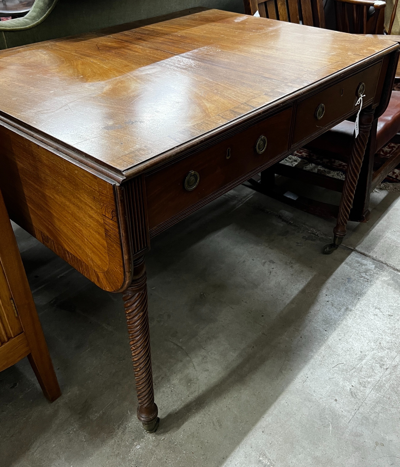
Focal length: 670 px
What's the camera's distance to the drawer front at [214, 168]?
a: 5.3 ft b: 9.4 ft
a
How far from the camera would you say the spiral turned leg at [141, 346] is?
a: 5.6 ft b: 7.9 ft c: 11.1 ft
a
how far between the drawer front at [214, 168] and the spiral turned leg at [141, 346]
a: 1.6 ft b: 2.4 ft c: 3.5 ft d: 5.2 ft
a
